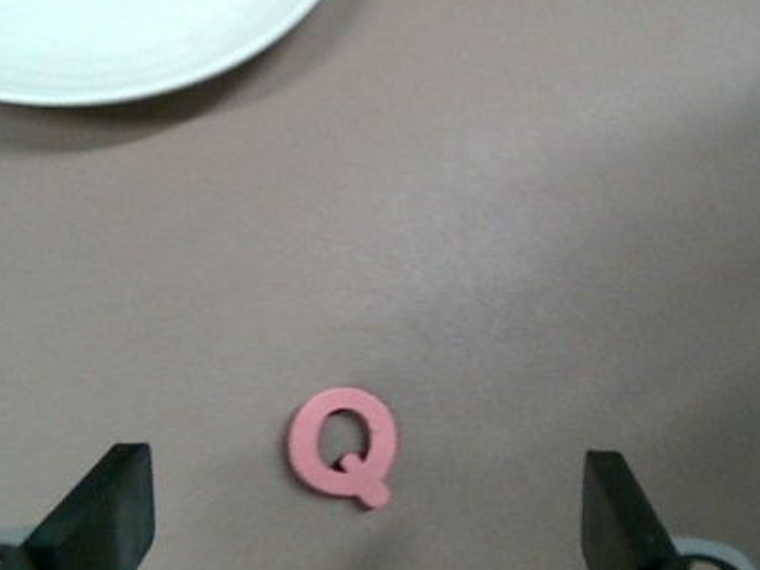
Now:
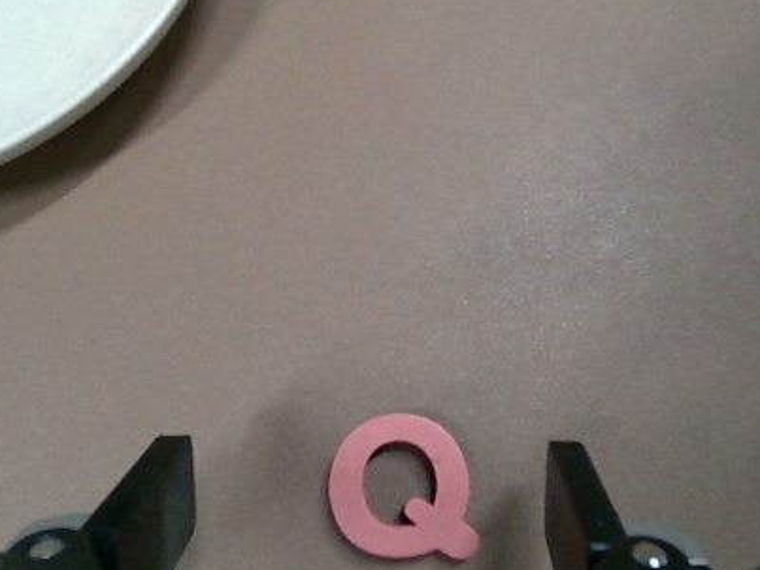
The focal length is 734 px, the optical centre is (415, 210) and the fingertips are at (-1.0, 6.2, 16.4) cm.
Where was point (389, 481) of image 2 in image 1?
[336, 436]
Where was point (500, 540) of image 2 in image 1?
[406, 499]
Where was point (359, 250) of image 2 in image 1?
[360, 258]
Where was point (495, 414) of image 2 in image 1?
[425, 410]
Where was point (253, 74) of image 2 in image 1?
[320, 91]
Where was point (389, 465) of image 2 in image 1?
[339, 424]
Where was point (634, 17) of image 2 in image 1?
[615, 146]
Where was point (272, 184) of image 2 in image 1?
[310, 184]
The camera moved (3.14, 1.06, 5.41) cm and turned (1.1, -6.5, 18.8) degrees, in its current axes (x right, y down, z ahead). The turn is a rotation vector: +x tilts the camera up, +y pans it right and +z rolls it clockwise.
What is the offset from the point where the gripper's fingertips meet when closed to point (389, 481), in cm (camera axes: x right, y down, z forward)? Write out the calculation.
Same point in image 1: (336, 436)
Lens distortion: small
Without the rotation = (336, 436) rotated by (-1.1, 6.5, -18.8) degrees = (498, 451)
Shift in x = 498 - 389 = 109 px
Pixels from centre = 498 - 415 = 83 px
Depth = (focal length * move right - pixels from centre * move ahead) / shift = (734 * 3.14 - 83 * 5.41) / 109 = (2304.76 - 449.03) / 109 = 1855.73 / 109 = 17.0 cm
Right of the camera = (x - centre x) * depth / focal length = (389 - 415) * 17.0 / 734 = -0.6 cm
Down from the camera = (y - centre y) * depth / focal length = (481 - 210) * 17.0 / 734 = 6.3 cm
Offset = (right, down, depth) - fingertips = (-0.6, 6.3, 17.0) - (-1.0, 6.2, 16.4) = (0.4, 0.1, 0.6) cm
Between the fingers? maybe
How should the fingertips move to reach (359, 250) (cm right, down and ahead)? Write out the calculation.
Same point in image 1: (360, 258)
Lens distortion: small
Without the rotation = (360, 258) rotated by (-1.1, 6.5, -18.8) degrees = (463, 274)
Shift in x = 463 - 359 = 104 px
Pixels from centre = 463 - 415 = 48 px
Depth = (focal length * move right - pixels from centre * move ahead) / shift = (734 * 3.14 - 48 * 5.41) / 104 = (2304.76 - 259.68) / 104 = 2045.08 / 104 = 19.7 cm
Right of the camera = (x - centre x) * depth / focal length = (359 - 415) * 19.7 / 734 = -1.5 cm
Down from the camera = (y - centre y) * depth / focal length = (250 - 210) * 19.7 / 734 = 1.1 cm
Offset = (right, down, depth) - fingertips = (-1.5, 1.1, 19.7) - (-1.0, 6.2, 16.4) = (-0.5, -5.1, 3.3) cm
Between the fingers? no
